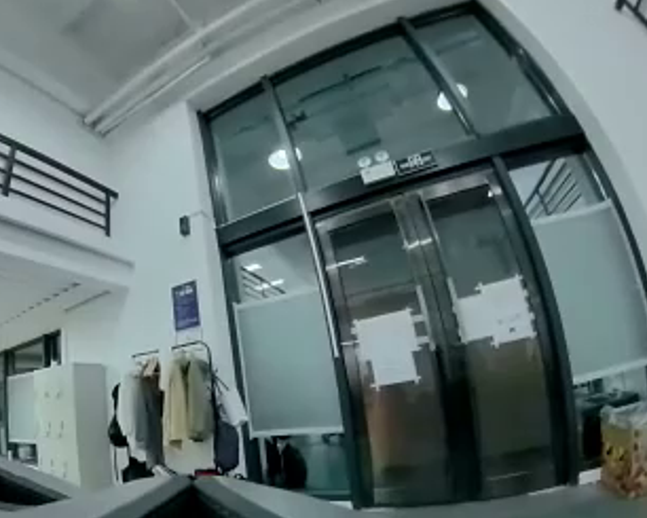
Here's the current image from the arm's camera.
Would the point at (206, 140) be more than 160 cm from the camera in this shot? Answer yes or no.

yes

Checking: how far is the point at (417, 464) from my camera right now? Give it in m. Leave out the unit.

2.319

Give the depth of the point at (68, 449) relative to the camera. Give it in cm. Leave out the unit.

206.3

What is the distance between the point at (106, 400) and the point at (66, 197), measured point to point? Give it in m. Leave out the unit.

2.268

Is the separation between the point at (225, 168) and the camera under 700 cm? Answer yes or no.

yes

